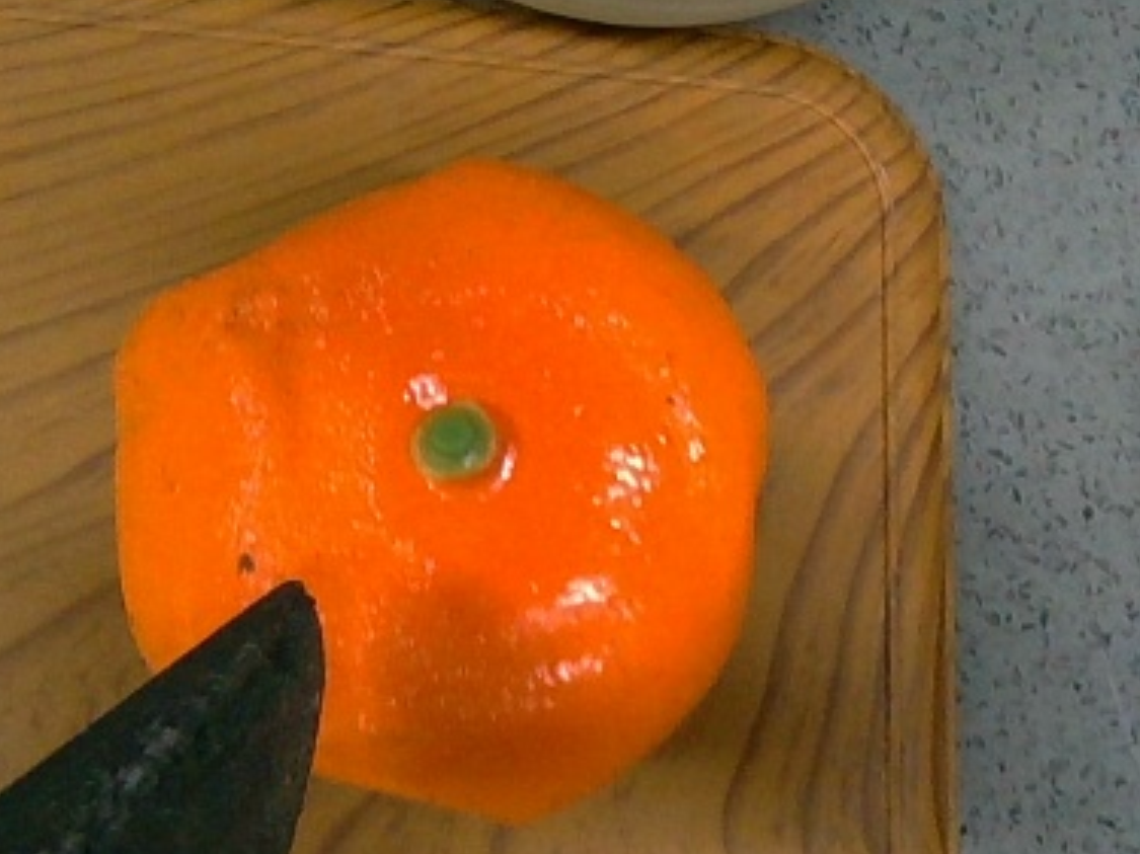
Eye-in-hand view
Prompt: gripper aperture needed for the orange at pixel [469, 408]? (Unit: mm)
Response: 66 mm

